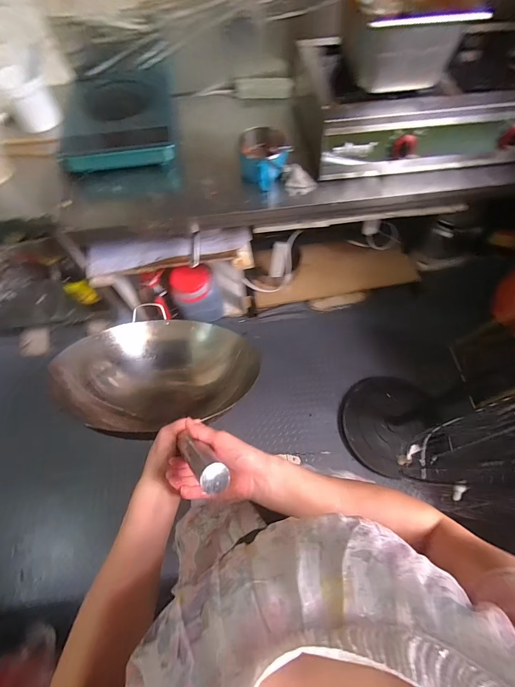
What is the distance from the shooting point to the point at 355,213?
43.99 inches

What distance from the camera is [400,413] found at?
129.2 centimetres

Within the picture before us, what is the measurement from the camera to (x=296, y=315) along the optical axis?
1.565 meters

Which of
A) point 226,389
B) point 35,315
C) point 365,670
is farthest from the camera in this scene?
point 35,315

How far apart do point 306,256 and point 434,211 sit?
22.00 inches

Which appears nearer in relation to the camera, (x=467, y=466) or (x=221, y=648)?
(x=221, y=648)

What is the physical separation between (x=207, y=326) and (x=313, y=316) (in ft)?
2.945

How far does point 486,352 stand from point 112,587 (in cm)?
178.5

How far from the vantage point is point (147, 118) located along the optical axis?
1130 mm

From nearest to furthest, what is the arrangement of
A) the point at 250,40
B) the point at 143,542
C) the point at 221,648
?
the point at 221,648
the point at 143,542
the point at 250,40

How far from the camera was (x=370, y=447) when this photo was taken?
124.3 centimetres

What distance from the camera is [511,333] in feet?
4.411

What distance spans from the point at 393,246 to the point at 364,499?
53.89 inches

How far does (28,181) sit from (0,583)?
1.293m

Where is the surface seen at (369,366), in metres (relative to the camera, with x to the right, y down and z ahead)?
(0.542, 0.110, 1.530)

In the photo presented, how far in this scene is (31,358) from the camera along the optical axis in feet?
5.007

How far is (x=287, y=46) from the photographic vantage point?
1.022 meters

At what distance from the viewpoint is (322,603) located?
21.2cm

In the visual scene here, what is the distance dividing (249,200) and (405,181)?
18.56 inches

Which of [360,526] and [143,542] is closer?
[360,526]

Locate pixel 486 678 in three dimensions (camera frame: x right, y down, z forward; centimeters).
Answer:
(11.3, 16.5, 15.5)

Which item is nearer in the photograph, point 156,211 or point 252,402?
point 156,211

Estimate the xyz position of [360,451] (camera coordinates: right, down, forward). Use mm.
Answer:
(409, 427, 1254)
